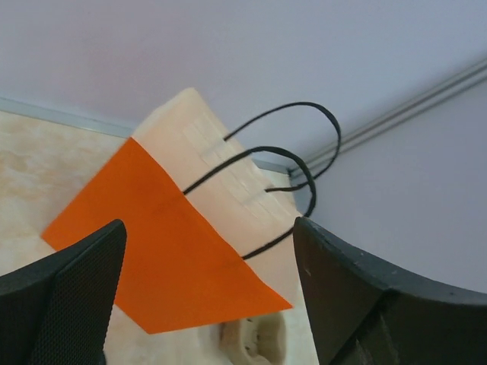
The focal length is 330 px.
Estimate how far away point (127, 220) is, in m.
0.33
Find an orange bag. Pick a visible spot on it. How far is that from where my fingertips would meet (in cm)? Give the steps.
Where the fingertips would meet: pixel (209, 225), depth ≈ 14.9 cm
Orange bag: pixel (191, 285), depth ≈ 34.5 cm
Forward = object depth - fingertip depth = 34.5 - 14.9 = 19.6 cm
Right of the fingertips ≈ -1.9 cm
Down from the fingertips ≈ 8.9 cm
Distance = √(forward² + right² + down²) = √(19.6² + (-1.9)² + 8.9²) = 21.6 cm
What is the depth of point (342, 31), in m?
0.51
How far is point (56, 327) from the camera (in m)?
0.08
